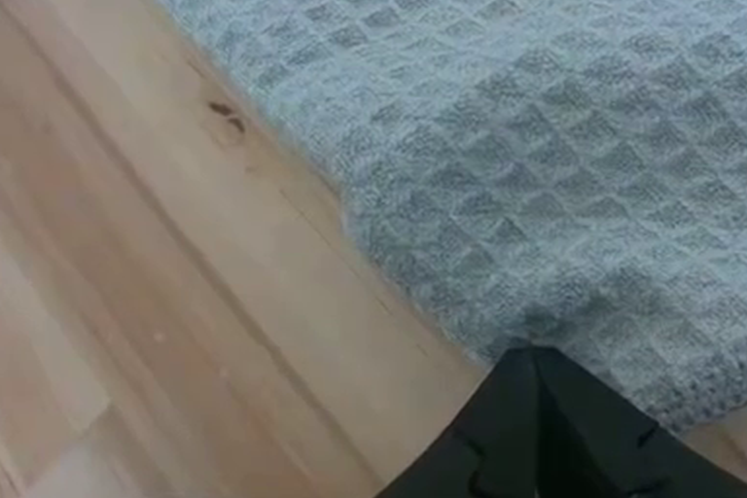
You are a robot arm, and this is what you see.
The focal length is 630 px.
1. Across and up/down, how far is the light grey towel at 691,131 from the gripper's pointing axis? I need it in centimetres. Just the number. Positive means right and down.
[2.9, -3.8]
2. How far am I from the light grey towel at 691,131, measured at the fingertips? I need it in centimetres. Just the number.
5.1
